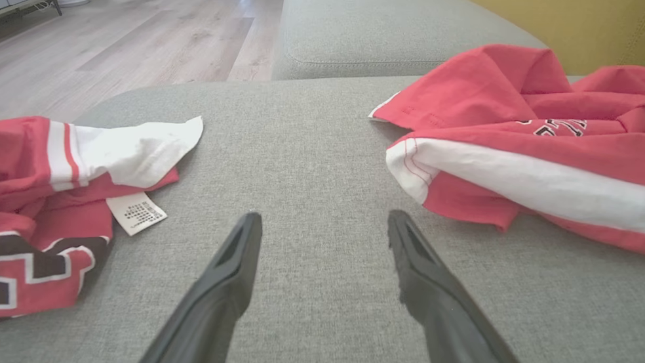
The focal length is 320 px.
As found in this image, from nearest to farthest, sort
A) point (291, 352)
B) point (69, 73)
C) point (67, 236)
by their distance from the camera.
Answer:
point (291, 352) < point (67, 236) < point (69, 73)

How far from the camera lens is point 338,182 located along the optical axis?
0.766ft

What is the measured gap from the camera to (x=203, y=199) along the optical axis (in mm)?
223

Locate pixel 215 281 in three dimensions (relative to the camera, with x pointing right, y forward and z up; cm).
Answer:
(-2.6, 7.8, -2.4)

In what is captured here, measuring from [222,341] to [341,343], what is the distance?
9.5cm

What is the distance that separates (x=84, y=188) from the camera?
0.191 meters

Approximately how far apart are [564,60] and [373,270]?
0.726m

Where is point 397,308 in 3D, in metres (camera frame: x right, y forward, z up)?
(0.039, 0.163, -0.065)

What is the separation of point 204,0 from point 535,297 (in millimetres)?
3096

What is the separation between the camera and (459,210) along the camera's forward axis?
0.614ft

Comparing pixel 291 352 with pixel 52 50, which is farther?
pixel 52 50

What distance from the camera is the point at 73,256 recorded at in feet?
0.525

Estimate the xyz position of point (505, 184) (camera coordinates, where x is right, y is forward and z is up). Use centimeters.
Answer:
(9.9, 17.1, -0.2)

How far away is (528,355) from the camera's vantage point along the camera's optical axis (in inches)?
5.71

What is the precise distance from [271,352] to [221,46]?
1.806 m

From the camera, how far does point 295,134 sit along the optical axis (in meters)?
0.284

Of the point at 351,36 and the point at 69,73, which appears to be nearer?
the point at 351,36

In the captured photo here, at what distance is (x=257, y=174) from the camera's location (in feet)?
0.798

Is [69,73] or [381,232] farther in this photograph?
[69,73]

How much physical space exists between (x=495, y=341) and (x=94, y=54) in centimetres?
207.0

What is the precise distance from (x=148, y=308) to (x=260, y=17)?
2368mm

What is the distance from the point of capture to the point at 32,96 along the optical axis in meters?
1.237

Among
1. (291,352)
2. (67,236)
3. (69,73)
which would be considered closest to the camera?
(291,352)
